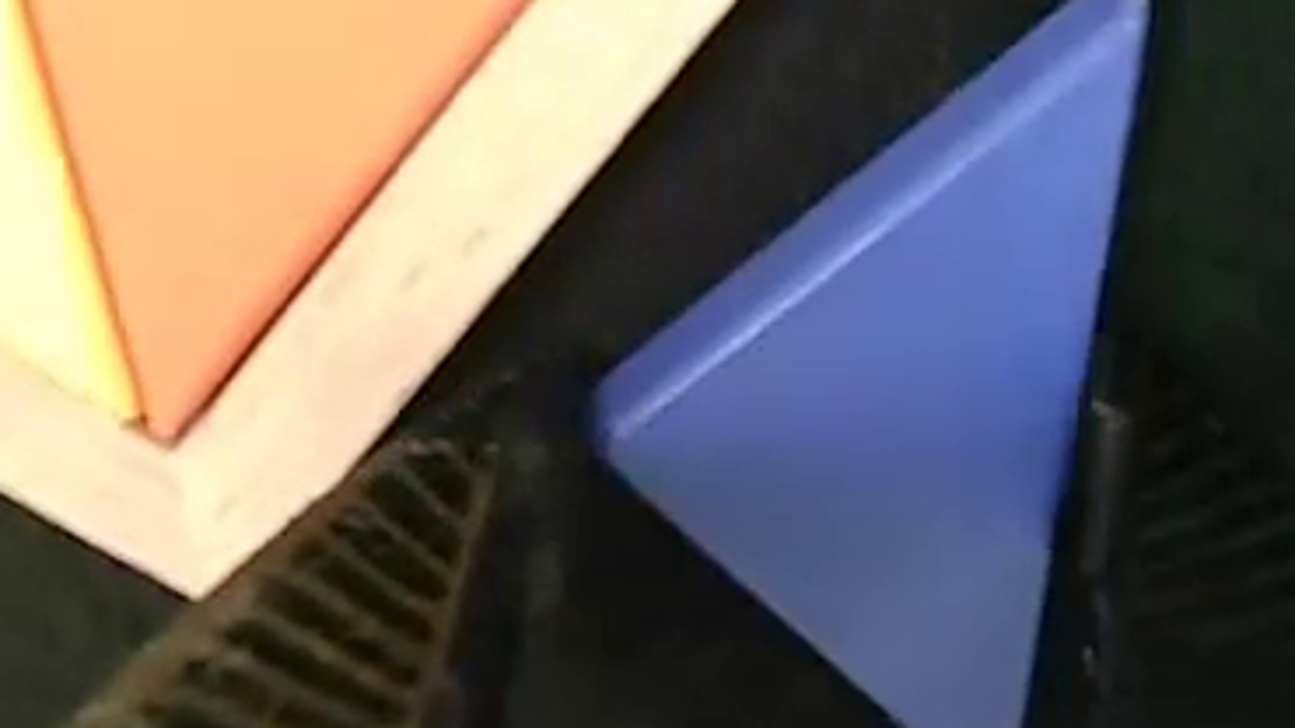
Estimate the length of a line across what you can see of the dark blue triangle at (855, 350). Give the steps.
Real size: about 3.1 cm
Edge pixels: (675, 316), (1091, 396)
Size in pixels = sqrt((1091 - 675)^2 + (396 - 316)^2) = 424 px
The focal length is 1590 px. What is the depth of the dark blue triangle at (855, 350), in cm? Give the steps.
Depth = focal length * real size / size in pixels = 1590 * 3.1 / 424 = 11.6 cm
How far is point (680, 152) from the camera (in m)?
0.11
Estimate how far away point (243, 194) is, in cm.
10.6
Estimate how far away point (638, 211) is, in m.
0.11
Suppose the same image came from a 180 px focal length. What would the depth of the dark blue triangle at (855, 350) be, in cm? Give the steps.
Depth = focal length * real size / size in pixels = 180 * 3.1 / 424 = 1.3 cm
